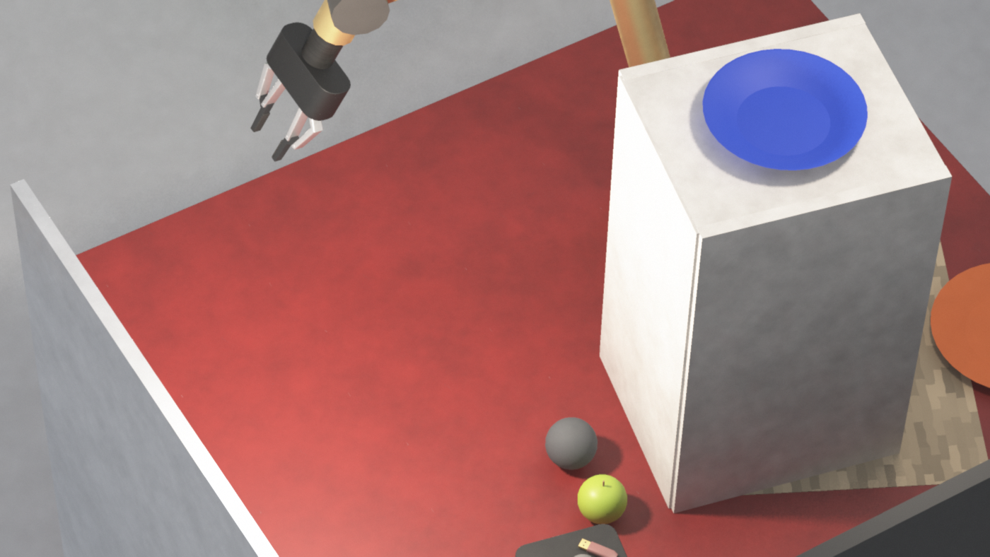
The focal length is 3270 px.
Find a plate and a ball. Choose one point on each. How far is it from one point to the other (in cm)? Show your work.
Plate: at (785, 109), depth ≈ 385.7 cm
Ball: at (571, 443), depth ≈ 413.9 cm
Offset in the image plane ≈ 47.6 cm
Depth offset = 413.9 − 385.7 = 28.2 cm
Total distance = √(offset in the image plane² + depth offset²) = √(47.6² + 28.2²) = 55.3 cm
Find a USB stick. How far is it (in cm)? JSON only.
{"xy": [597, 549], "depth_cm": 399.4}
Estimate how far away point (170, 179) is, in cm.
565.1
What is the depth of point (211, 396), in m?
4.25
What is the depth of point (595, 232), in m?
4.44
